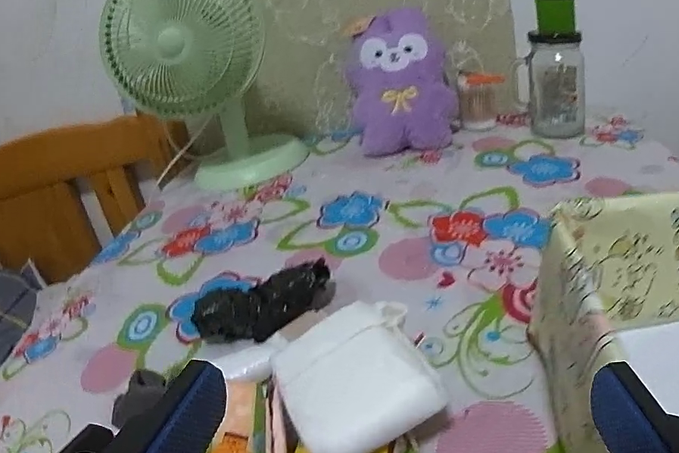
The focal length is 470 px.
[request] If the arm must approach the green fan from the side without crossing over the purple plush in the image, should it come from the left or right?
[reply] Left.
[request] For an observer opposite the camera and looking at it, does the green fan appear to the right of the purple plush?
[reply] Yes.
